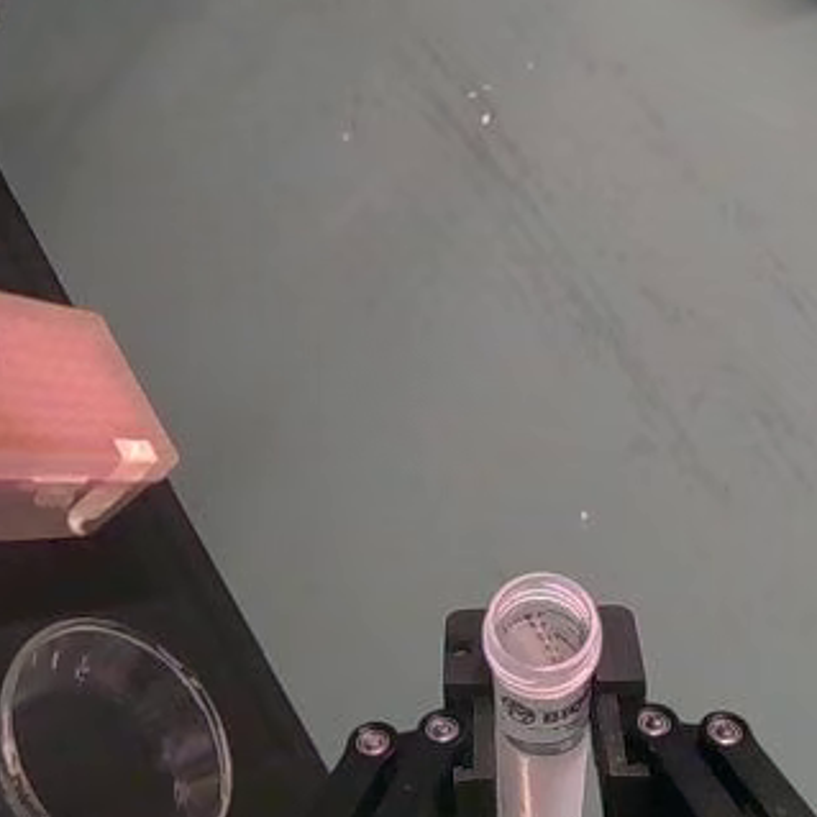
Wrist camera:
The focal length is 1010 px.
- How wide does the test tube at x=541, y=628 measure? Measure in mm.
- roughly 15 millimeters
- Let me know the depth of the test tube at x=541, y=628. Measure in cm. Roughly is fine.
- I'd say 15 centimeters.
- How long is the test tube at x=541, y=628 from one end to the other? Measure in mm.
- It measures roughly 26 millimeters.
